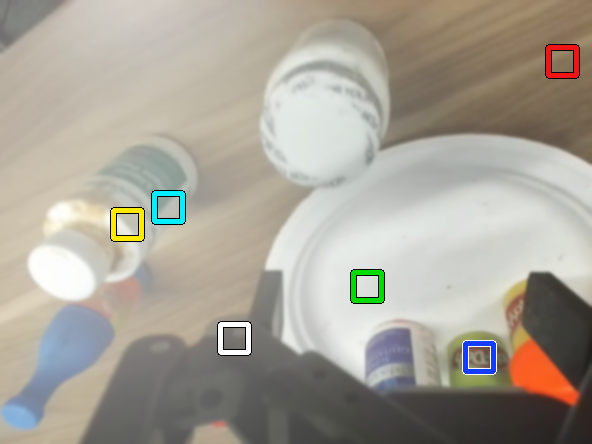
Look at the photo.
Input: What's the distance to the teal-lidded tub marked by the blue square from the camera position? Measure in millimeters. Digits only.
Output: 266
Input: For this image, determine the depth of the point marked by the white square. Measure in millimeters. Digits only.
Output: 113
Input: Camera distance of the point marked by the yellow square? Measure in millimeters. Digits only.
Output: 190
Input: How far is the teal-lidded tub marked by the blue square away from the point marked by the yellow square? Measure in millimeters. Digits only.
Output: 210
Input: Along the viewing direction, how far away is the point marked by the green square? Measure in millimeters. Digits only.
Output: 278
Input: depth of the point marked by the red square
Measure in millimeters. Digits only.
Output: 197
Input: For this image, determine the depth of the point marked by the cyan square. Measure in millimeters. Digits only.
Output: 220
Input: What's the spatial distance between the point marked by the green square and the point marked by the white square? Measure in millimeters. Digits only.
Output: 176
